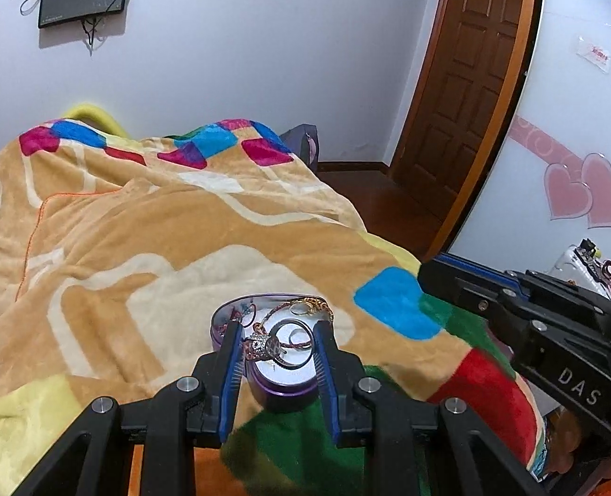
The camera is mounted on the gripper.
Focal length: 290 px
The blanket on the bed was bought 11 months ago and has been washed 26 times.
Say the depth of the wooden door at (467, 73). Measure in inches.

54.8 inches.

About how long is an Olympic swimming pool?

50 metres

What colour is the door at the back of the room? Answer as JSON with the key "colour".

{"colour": "brown"}

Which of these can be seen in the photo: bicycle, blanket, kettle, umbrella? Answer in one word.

Blanket

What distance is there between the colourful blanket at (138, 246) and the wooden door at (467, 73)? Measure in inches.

79.2 inches.

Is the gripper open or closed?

Partly open

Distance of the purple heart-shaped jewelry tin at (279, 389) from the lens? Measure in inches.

6.8 inches.

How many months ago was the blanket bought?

The blanket was bought 11 months ago.

